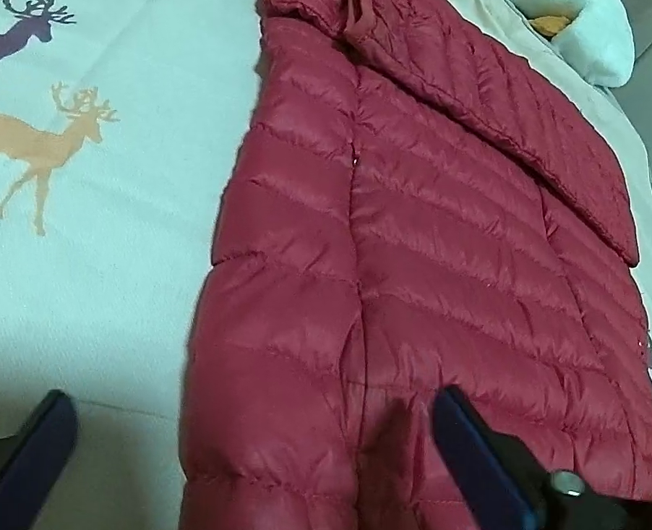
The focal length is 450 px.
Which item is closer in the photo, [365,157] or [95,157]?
[95,157]

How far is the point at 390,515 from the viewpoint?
0.393 ft

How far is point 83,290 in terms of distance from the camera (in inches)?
5.09

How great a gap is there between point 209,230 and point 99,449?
9.2cm

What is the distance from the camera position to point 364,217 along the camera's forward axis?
0.20 metres

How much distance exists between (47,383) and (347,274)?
0.11 meters

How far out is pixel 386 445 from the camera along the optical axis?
0.13m

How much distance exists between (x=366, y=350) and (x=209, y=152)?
0.360 feet

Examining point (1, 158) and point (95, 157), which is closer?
point (1, 158)

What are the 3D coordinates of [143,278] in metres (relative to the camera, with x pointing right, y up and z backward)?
(-0.062, -0.004, -0.144)

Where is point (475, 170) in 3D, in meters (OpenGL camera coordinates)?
(0.096, 0.059, -0.269)

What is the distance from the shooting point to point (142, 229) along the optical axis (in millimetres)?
152

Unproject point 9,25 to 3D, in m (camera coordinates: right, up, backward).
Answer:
(-0.155, 0.125, -0.160)

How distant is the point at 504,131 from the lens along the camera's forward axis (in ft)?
0.97

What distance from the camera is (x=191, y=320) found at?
14.7cm

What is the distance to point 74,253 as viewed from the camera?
5.22 inches

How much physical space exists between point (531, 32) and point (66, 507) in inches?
35.43

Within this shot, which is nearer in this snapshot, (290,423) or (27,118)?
(290,423)

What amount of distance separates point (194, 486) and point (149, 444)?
0.067 ft

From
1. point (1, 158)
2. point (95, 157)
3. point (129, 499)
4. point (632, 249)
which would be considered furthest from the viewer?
point (632, 249)

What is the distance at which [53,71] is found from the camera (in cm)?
16.2

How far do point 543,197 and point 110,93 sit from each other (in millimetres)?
308

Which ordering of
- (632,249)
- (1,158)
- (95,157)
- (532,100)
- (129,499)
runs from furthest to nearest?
(632,249)
(532,100)
(95,157)
(1,158)
(129,499)
